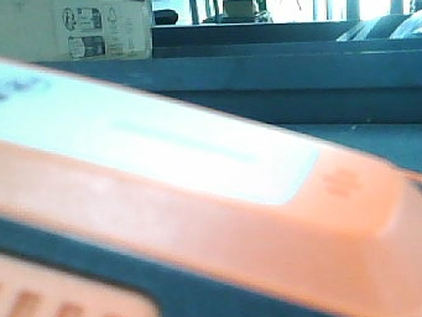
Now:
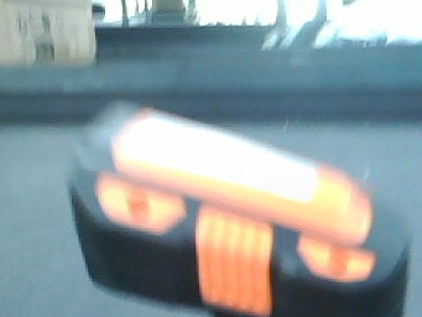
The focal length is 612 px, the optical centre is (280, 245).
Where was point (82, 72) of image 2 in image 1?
[126, 66]
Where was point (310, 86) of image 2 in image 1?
[384, 80]
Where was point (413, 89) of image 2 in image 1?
out of view
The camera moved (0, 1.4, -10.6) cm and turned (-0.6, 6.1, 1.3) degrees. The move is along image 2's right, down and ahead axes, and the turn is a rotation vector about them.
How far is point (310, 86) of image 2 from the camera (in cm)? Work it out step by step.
In image 1: (384, 80)
Lens distortion: small
Without the rotation = (384, 80) rotated by (0.6, -6.1, -1.3) degrees = (314, 74)
Shift in y = 74 - 86 = -12 px
Pixels from centre = 74 - 245 = -171 px
Depth = (focal length · move down - pixels from centre · move ahead) / shift = (612 · 1.4 - (-171) · (-10.6)) / (-12) = (856.8 - 1812.6) / (-12) = -955.8 / (-12) = 79.6 cm
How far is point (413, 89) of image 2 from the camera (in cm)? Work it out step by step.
In image 1: out of view, so can't triangulate
Depth ≈ 76.5 cm
